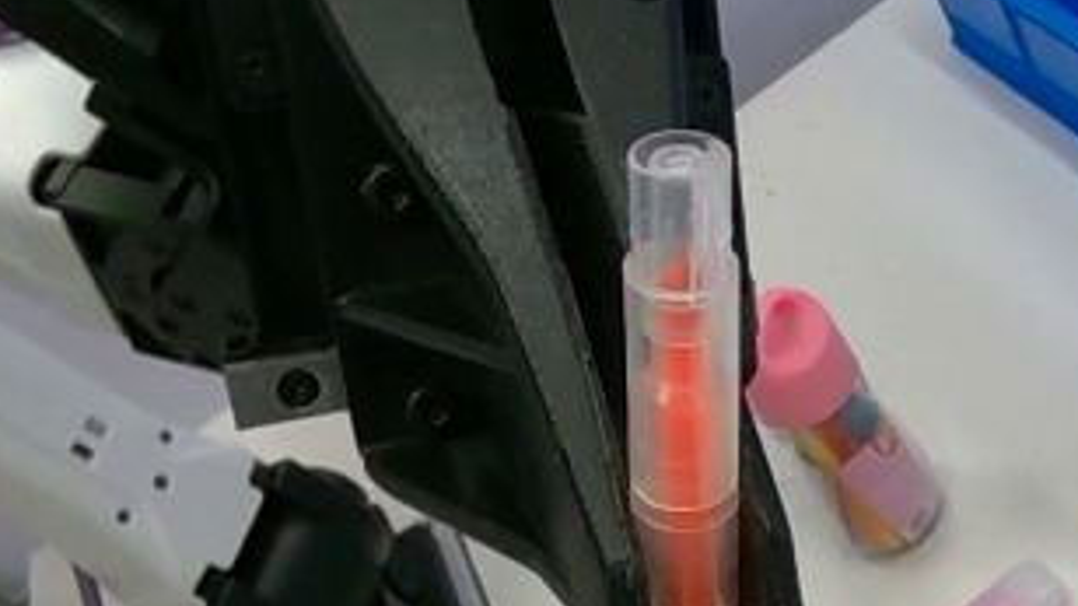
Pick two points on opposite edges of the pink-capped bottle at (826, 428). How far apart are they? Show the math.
Physical size ≈ 3.3 cm
Endpoints: (798, 447), (874, 397)
Apparent size = √((874 - 798)² + (447 - 397)²) = 91 px
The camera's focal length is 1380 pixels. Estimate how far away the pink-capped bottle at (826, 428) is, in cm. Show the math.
Depth = focal length × physical size / apparent size = 1380 × 3.3 / 91 = 50.0 cm
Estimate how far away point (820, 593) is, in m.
0.572
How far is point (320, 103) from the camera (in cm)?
17.0
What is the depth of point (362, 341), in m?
0.182
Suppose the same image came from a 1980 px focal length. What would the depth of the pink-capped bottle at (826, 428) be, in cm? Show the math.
Depth = focal length × physical size / apparent size = 1980 × 3.3 / 91 = 71.8 cm
